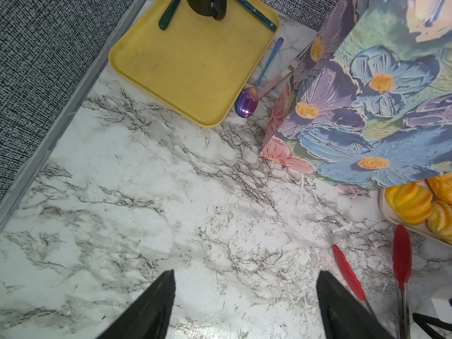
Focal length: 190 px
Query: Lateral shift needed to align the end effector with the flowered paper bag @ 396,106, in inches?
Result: That's 5.4 in right.
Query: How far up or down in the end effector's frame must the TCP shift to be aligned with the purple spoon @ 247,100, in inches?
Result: Move 1.6 in up.
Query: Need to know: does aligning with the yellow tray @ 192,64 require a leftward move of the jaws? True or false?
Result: True
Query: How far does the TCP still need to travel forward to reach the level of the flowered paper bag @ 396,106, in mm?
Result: Something like 114 mm.
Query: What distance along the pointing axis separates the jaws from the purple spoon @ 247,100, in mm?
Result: I'd say 308 mm.
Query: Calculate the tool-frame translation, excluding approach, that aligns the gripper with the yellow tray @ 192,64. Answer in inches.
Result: It's 3.7 in left and 3.9 in up.
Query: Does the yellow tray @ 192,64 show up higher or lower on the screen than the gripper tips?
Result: The yellow tray @ 192,64 is higher in the picture.
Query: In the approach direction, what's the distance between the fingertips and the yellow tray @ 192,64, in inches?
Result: It's 13.6 in.
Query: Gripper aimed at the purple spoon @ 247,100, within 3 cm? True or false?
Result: False
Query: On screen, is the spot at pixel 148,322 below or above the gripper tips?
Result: The spot at pixel 148,322 appears below the gripper tips in the photo.
